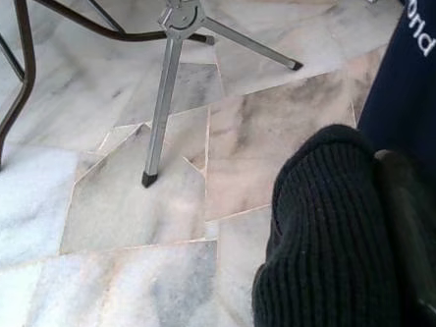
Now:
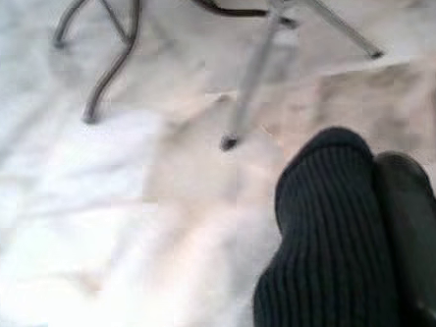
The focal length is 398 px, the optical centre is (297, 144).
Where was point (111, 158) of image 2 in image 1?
[22, 209]
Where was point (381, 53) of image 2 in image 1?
[301, 64]
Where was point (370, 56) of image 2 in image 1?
[290, 68]
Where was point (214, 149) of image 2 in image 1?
[134, 187]
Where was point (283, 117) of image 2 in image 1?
[204, 143]
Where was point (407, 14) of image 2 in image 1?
[325, 20]
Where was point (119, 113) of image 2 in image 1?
[26, 157]
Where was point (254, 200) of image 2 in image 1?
[179, 239]
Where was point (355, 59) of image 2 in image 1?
[276, 73]
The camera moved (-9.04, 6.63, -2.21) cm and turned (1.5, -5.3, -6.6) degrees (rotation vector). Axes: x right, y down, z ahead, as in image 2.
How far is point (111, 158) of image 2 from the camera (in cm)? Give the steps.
Same point in image 1: (22, 209)
Lens distortion: small
Without the rotation = (22, 209) rotated by (-1.5, 5.3, 6.6) degrees = (67, 187)
Shift in x = 67 - 111 = -44 px
Pixels from centre = 67 - 297 = -230 px
Depth = (focal length * move right - pixels from centre * move ahead) / shift = (398 * (-9.04) - (-230) * (-2.21)) / (-44) = (-3597.92 - 508.3) / (-44) = -4106.22 / (-44) = 93.3 cm
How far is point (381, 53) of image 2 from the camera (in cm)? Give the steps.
Same point in image 1: (301, 64)
Lens distortion: small
Without the rotation = (301, 64) rotated by (-1.5, 5.3, 6.6) degrees = (346, 77)
Shift in x = 346 - 381 = -35 px
Pixels from centre = 346 - 297 = 49 px
Depth = (focal length * move right - pixels from centre * move ahead) / shift = (398 * (-9.04) - 49 * (-2.21)) / (-35) = (-3597.92 - (-108.29)) / (-35) = -3489.63 / (-35) = 99.7 cm
